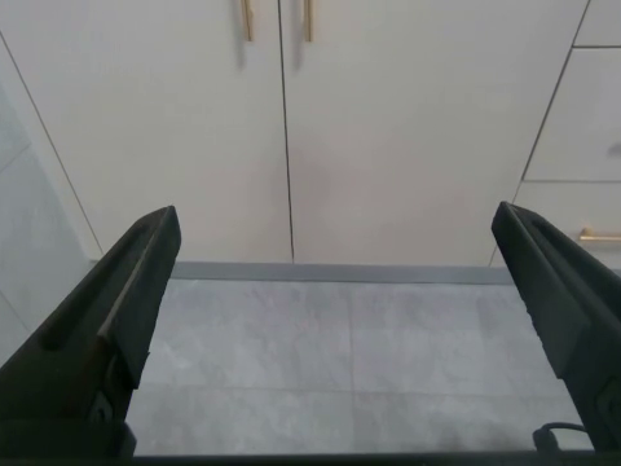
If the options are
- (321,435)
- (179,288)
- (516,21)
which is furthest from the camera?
(179,288)

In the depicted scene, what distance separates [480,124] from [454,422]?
0.550m

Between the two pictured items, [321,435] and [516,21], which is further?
[321,435]

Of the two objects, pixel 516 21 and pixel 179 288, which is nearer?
pixel 516 21

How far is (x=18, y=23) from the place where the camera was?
1.939 ft

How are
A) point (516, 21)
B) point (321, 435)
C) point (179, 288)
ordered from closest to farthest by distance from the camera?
point (516, 21)
point (321, 435)
point (179, 288)

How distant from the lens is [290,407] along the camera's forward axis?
32.17 inches

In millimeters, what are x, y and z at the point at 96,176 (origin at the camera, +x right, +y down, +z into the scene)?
(-393, -103, 769)

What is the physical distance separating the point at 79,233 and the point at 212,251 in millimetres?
275

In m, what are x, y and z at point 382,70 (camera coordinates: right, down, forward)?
(0.109, -0.245, 0.637)

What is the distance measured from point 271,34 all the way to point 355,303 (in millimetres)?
603

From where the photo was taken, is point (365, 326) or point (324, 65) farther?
point (365, 326)

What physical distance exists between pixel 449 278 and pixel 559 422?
0.359 meters

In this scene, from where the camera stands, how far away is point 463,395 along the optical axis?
2.715 ft

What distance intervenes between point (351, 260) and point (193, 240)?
1.111 feet

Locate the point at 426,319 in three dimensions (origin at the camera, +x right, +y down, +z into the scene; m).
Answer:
(0.262, 0.195, 0.944)

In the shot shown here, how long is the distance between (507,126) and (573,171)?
17.0 cm

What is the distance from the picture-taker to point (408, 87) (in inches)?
25.71

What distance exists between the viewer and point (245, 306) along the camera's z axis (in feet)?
3.185

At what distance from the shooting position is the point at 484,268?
0.967 m

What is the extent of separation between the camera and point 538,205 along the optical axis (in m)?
0.801

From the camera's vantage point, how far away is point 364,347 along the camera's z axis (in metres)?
0.901

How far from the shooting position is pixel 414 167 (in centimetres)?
75.4
